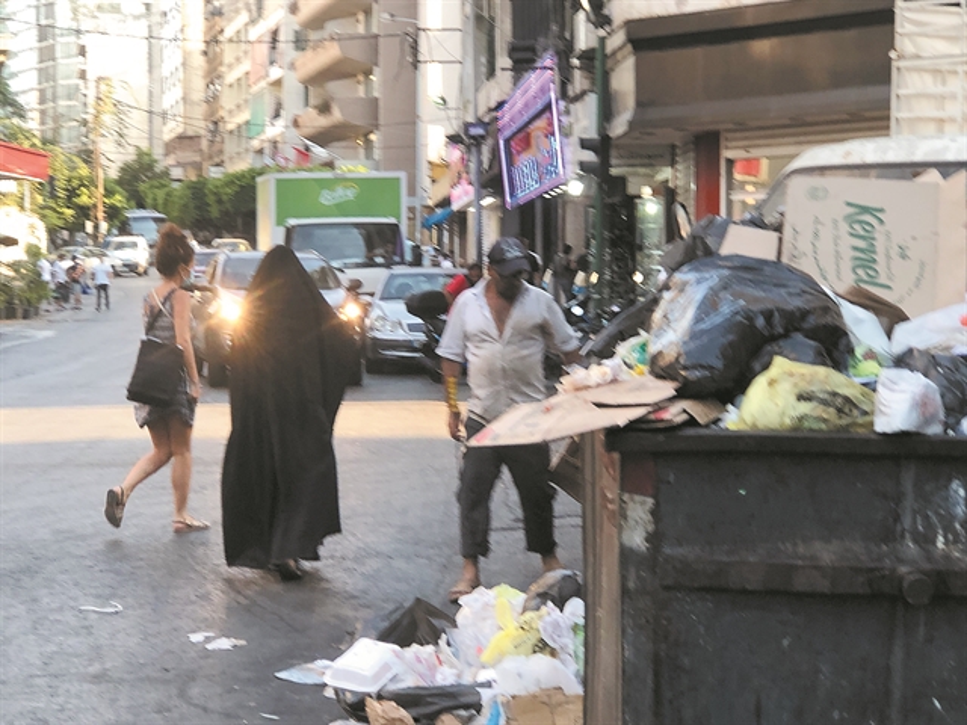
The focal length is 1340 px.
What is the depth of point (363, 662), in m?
4.961
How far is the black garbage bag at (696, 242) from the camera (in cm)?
447.3
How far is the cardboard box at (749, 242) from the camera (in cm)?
459.0
